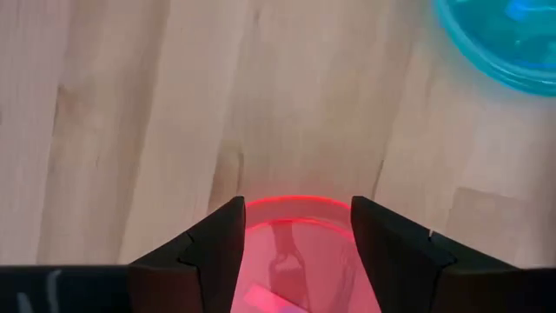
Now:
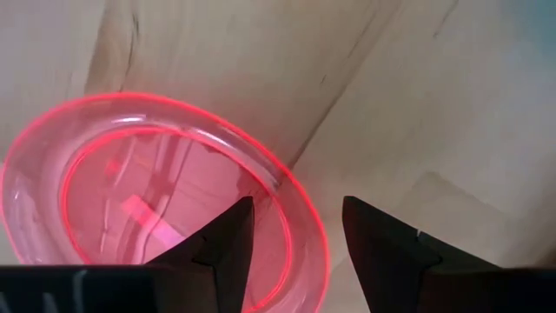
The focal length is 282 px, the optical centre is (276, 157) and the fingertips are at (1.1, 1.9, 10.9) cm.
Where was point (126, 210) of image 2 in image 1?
[249, 301]
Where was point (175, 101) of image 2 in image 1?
[273, 197]
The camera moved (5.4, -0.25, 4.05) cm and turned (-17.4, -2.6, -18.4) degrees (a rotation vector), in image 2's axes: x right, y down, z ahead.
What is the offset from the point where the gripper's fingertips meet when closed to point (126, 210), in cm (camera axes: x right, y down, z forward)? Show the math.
In image 1: (249, 301)
Lens distortion: small
With the camera's turn undone = (249, 301) rotated by (17.4, 2.6, 18.4) degrees = (237, 194)
Disparity in x = 237 - 126 = 111 px
Pixels from centre = 237 - 276 = -39 px
Depth = (focal length × move right - pixels from centre × move ahead) / disparity = (282 × 5.4 - (-39) × 4.05) / 111 = (1522.8 - (-157.95)) / 111 = 1680.75 / 111 = 15.1 cm
Right of the camera = (x - centre x) × depth / focal length = (126 - 276) × 15.1 / 282 = -8.0 cm
Down from the camera = (y - centre y) × depth / focal length = (210 - 157) × 15.1 / 282 = 2.8 cm
Offset = (right, down, depth) - fingertips = (-8.0, 2.8, 15.1) - (1.1, 1.9, 10.9) = (-9.1, 0.9, 4.2) cm
Between the fingers? no
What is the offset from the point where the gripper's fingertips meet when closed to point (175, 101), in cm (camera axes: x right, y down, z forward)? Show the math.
In image 1: (273, 197)
Lens distortion: small
With the camera's turn undone = (273, 197) rotated by (17.4, 2.6, 18.4) degrees = (287, 111)
Disparity in x = 287 - 175 = 112 px
Pixels from centre = 287 - 276 = 11 px
Depth = (focal length × move right - pixels from centre × move ahead) / disparity = (282 × 5.4 - 11 × 4.05) / 112 = (1522.8 - 44.55) / 112 = 1478.25 / 112 = 13.2 cm
Right of the camera = (x - centre x) × depth / focal length = (175 - 276) × 13.2 / 282 = -4.7 cm
Down from the camera = (y - centre y) × depth / focal length = (101 - 157) × 13.2 / 282 = -2.6 cm
Offset = (right, down, depth) - fingertips = (-4.7, -2.6, 13.2) - (1.1, 1.9, 10.9) = (-5.8, -4.5, 2.3) cm
Between the fingers? no
